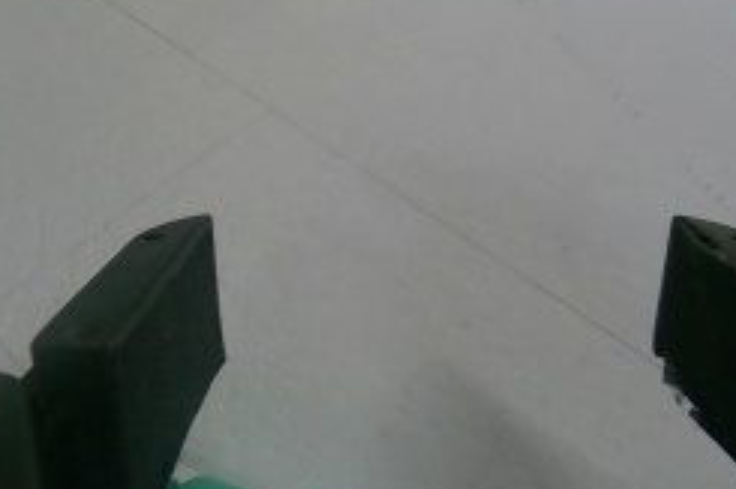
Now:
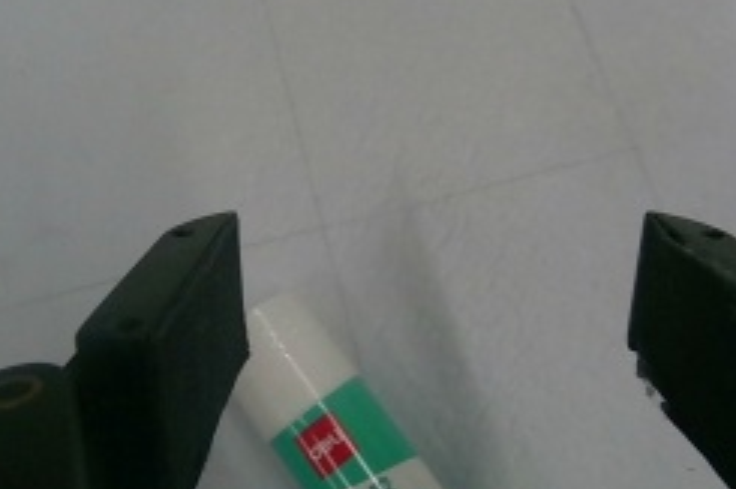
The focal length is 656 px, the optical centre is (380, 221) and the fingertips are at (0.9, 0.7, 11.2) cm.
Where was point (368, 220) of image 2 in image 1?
[26, 284]
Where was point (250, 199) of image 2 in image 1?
out of view
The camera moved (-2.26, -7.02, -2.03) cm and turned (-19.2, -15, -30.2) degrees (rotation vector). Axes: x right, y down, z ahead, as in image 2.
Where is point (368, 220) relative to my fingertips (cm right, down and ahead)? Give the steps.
Match in image 1: (26, 284)
Lens distortion: small
With the camera's turn undone = (26, 284) rotated by (19.2, 15, 30.2) degrees = (275, -66)
Disparity in y = -66 − 220 = -286 px
Pixels from centre = -66 − 221 = -287 px
Depth = (focal length × move down − pixels from centre × move ahead) ÷ disparity = (656 × (-7.02) − (-287) × (-2.03)) ÷ (-286) = (-4605.12 − 582.61) ÷ (-286) = -5187.73 ÷ (-286) = 18.1 cm
Right of the camera = (x − centre x) × depth ÷ focal length = (368 − 380) × 18.1 ÷ 656 = -0.3 cm
Down from the camera = (y − centre y) × depth ÷ focal length = (220 − 221) × 18.1 ÷ 656 = 0.0 cm
From the fingertips = (right, down, depth) − fingertips = (-0.3, 0.0, 18.1) − (0.9, 0.7, 11.2) = (-1.2, -0.7, 6.9) cm
If I closed now, would that point be between the fingertips? no
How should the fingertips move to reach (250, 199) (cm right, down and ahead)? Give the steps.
Match in image 1: out of view, so can't triangulate
Depth by eye ≈ 18.2 cm
Right of the camera = (x − centre x) × depth ÷ focal length = (250 − 380) × 18.2 ÷ 656 = -3.6 cm
Down from the camera = (y − centre y) × depth ÷ focal length = (199 − 221) × 18.2 ÷ 656 = -0.6 cm
From the fingertips = (right, down, depth) − fingertips = (-3.6, -0.6, 18.2) − (0.9, 0.7, 11.2) = (-4.5, -1.3, 7.0) cm
If I closed now, would that point be between the fingertips? no
